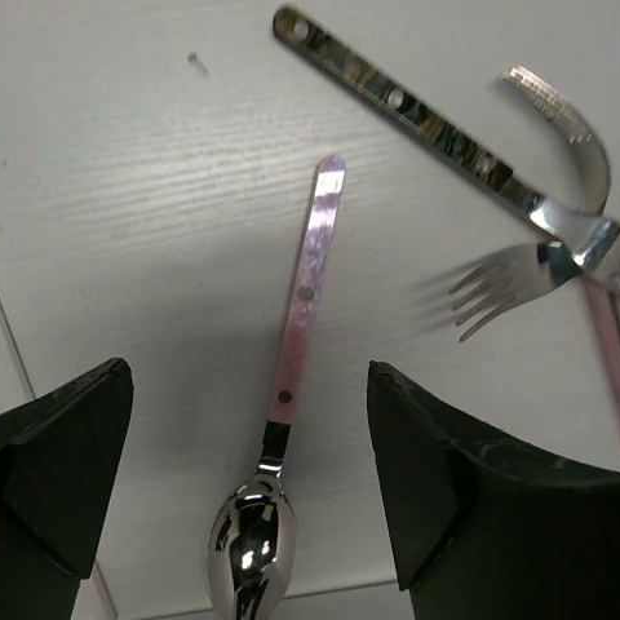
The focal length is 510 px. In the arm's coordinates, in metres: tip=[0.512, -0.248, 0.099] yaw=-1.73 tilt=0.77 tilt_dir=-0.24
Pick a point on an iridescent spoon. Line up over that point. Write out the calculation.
Iridescent spoon: at (251, 558)
Where the gripper would land: (241, 332)
Offset right in the image ≈ 0.004 m
Offset up in the image ≈ -0.098 m
Image right, in the arm's axes = (cos(yaw), sin(yaw)) = (cos(-1.73), sin(-1.73)) = (-0.159, -0.987)
Image up, in the arm's axes = (-sin(yaw), cos(yaw)) = (0.987, -0.159)
Move = offset right * image right + offset up * image up = 0.004 * (-0.159, -0.987) + (-0.098) * (0.987, -0.159) = (-0.097, 0.012) m
Target = tip + move = (0.512, -0.248) + (-0.097, 0.012) = (0.415, -0.236) m
Length of the move = sqrt((-0.097)^2 + 0.012^2) = 0.098 m
Lined up before moving (within 0.02 m)? 0.098 >= 0.02, so no
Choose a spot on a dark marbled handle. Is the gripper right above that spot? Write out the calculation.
Dark marbled handle: at (296, 31)
Where the gripper would land: (241, 332)
Offset right in the image ≈ 0.022 m
Offset up in the image ≈ 0.122 m
Image right, in the arm's axes = (cos(yaw), sin(yaw)) = (cos(-1.73), sin(-1.73)) = (-0.159, -0.987)
Image up, in the arm's axes = (-sin(yaw), cos(yaw)) = (0.987, -0.159)
Move = offset right * image right + offset up * image up = 0.022 * (-0.159, -0.987) + 0.122 * (0.987, -0.159) = (0.117, -0.041) m
Target = tip + move = (0.512, -0.248) + (0.117, -0.041) = (0.629, -0.289) m
Length of the move = sqrt(0.117^2 + (-0.041)^2) = 0.124 m
Lined up (within 0.02 m)? 0.124 >= 0.02, so no
